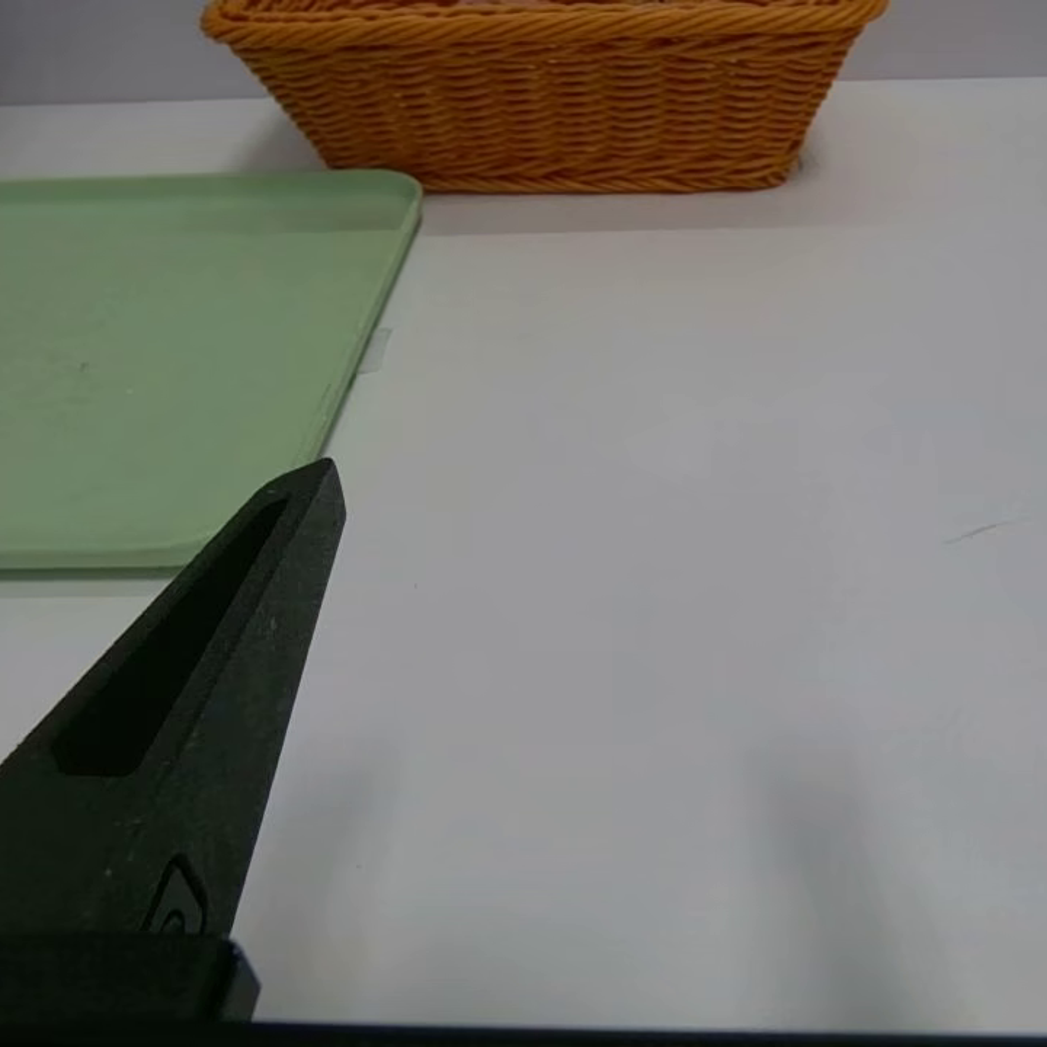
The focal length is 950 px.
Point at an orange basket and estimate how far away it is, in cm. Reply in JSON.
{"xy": [499, 96], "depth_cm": 41.1}
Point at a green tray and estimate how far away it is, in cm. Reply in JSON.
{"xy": [13, 368], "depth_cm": 35.3}
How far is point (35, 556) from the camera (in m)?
0.274
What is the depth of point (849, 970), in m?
0.181
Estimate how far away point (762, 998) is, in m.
0.178
